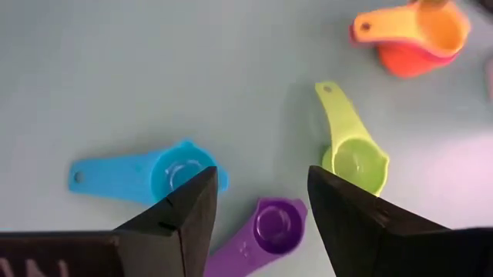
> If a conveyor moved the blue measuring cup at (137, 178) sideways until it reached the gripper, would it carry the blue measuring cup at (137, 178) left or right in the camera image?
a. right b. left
a
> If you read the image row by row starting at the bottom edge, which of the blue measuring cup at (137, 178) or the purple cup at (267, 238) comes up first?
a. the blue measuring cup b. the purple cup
b
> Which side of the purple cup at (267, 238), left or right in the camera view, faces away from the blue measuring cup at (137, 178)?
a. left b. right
b
